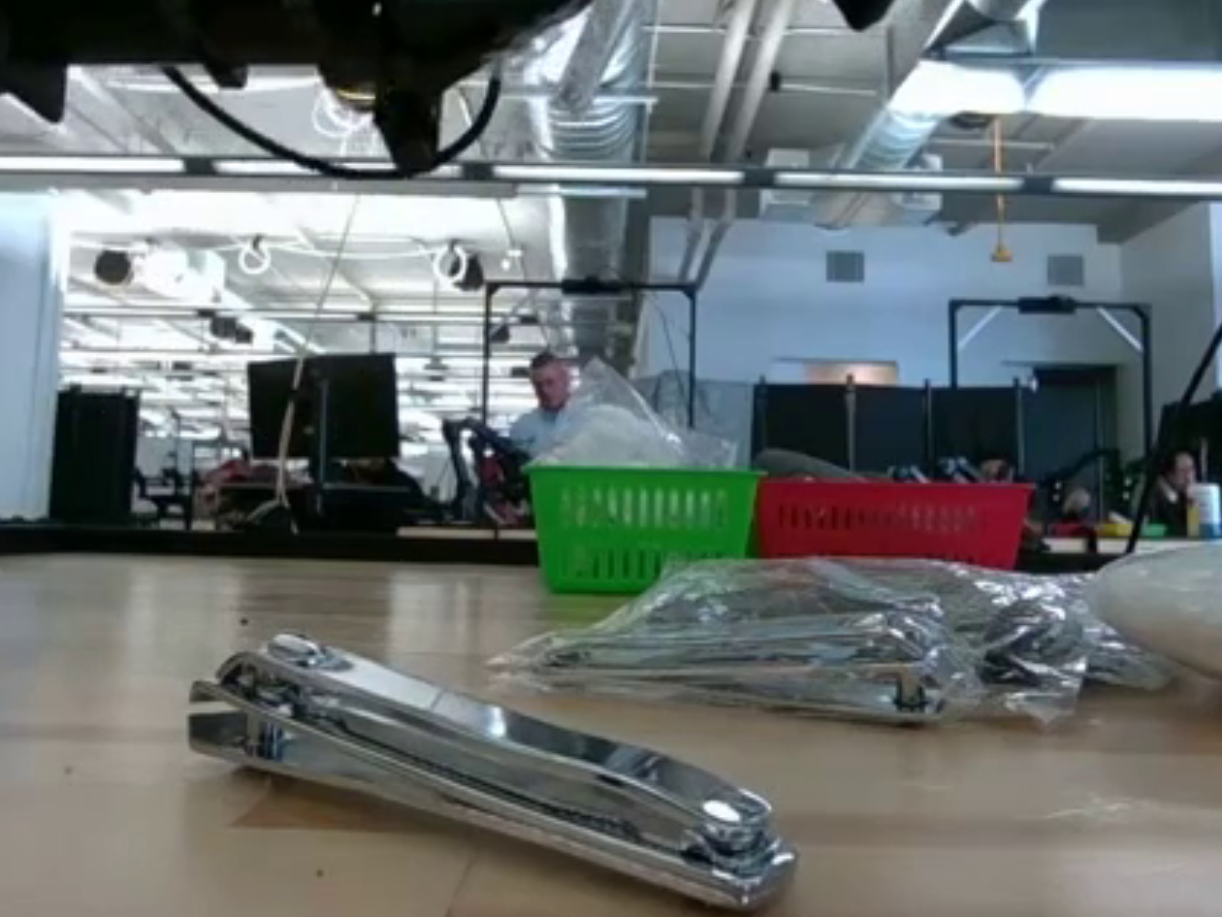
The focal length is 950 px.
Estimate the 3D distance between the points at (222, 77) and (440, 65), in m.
0.082
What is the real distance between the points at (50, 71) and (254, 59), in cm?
7.6
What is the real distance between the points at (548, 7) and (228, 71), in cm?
11.9
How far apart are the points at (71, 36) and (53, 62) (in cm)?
2.4
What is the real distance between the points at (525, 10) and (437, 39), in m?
0.034
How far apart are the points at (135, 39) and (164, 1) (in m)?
0.027
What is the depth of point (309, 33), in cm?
32.1
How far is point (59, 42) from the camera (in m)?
0.331
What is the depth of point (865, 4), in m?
0.405
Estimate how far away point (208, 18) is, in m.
0.320
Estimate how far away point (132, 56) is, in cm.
33.9
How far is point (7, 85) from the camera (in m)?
0.325
